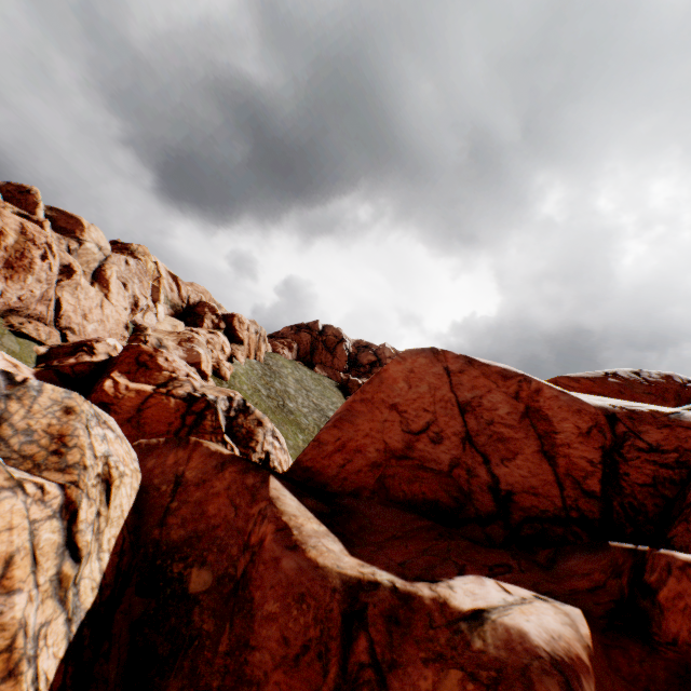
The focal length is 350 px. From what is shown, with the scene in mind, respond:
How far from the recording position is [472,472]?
1802 centimetres

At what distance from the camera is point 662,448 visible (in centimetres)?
1539

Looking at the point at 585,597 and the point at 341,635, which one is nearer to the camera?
the point at 341,635

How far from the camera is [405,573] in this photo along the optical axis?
972 cm

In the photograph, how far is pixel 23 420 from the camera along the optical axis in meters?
9.05

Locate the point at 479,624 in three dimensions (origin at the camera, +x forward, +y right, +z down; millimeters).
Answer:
(7844, 3052, 6336)

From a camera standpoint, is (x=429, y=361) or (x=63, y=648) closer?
(x=63, y=648)

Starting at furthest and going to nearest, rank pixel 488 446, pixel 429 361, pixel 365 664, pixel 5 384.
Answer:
pixel 429 361 → pixel 488 446 → pixel 5 384 → pixel 365 664

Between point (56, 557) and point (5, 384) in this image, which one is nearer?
point (56, 557)

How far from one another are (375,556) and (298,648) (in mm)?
3108

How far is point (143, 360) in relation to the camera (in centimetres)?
1897

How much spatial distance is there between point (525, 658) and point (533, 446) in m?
12.1

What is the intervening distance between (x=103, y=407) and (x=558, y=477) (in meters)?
21.6

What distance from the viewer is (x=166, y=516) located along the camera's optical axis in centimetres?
1239

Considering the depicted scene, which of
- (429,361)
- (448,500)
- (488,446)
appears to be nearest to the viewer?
(448,500)

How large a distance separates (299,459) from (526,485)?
11412 millimetres

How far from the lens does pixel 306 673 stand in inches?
313

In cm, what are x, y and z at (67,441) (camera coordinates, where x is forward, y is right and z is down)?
(950, -764, 263)

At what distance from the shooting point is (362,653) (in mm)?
7895

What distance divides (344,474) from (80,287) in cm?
2068

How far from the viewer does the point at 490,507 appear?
1691cm

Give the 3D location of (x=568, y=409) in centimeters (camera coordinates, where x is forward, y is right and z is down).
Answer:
(1759, 1135, 327)

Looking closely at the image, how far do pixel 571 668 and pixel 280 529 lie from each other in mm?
7440
